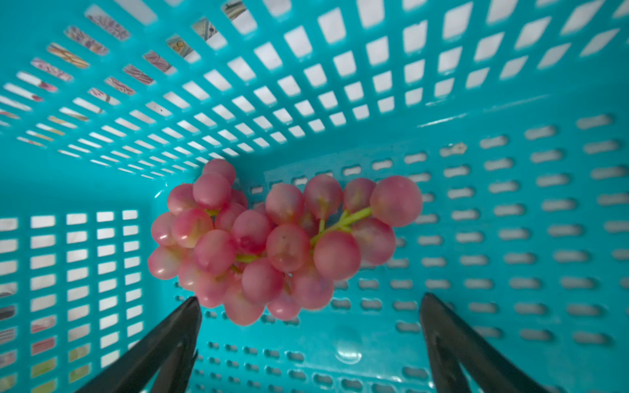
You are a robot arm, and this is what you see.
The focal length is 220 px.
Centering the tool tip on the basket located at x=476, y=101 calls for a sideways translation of 2.7 in to the right.
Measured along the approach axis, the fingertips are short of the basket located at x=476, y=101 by 1.3 in.
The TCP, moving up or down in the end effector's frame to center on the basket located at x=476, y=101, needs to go 3.0 in up.
